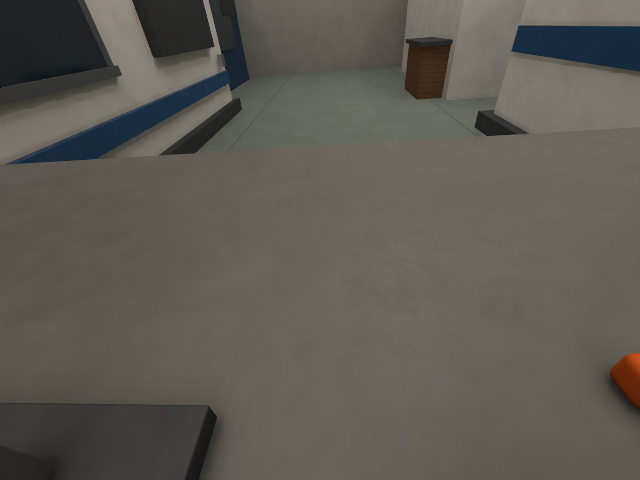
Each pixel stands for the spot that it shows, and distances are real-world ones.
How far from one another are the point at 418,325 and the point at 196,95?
4.01m

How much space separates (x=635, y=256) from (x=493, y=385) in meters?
0.26

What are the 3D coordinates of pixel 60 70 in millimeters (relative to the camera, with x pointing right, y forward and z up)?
(-1639, 1748, 1071)

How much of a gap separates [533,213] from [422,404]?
0.34 metres

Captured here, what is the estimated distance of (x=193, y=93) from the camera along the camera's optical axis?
3351 millimetres

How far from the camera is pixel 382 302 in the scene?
292 millimetres

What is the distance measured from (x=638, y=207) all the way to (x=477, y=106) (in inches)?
174.60

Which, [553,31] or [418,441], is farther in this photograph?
[553,31]

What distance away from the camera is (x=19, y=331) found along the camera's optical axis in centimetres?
29.6

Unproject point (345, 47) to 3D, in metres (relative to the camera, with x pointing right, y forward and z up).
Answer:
(0.717, 7.780, 5.411)

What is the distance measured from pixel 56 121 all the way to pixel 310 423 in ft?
8.04

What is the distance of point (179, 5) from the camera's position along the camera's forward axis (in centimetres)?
303.7

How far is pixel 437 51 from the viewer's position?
4.16 meters

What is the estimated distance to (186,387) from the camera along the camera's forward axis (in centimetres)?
23.6

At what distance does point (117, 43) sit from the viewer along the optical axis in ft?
7.48

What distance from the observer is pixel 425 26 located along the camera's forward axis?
17.100 ft

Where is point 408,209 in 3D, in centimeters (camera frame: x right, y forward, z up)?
(13.7, 42.9, 4.7)

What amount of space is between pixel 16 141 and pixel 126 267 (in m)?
1.94

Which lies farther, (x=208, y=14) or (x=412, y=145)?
(x=208, y=14)

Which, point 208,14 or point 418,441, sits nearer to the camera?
point 418,441

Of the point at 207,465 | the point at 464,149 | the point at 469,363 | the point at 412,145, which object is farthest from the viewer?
the point at 412,145

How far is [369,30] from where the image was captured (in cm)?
752.6

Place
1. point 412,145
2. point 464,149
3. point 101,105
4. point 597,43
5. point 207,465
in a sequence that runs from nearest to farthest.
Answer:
point 207,465 < point 464,149 < point 412,145 < point 597,43 < point 101,105
